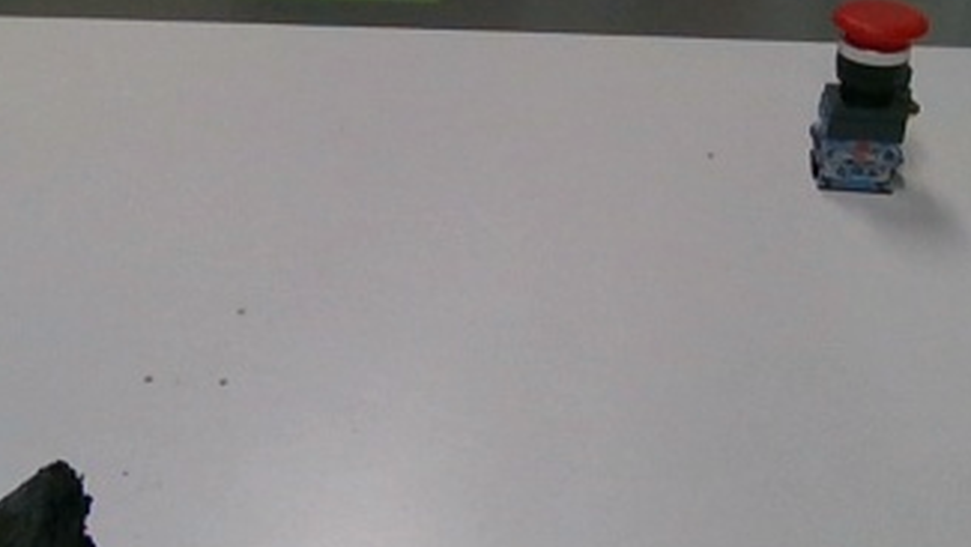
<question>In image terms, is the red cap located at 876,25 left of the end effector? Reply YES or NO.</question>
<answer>NO</answer>
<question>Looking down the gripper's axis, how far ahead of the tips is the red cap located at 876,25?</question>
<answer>About 375 mm, forward only.</answer>
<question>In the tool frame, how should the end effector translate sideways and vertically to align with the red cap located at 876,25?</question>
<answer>It's 154 mm to the right and 94 mm down.</answer>
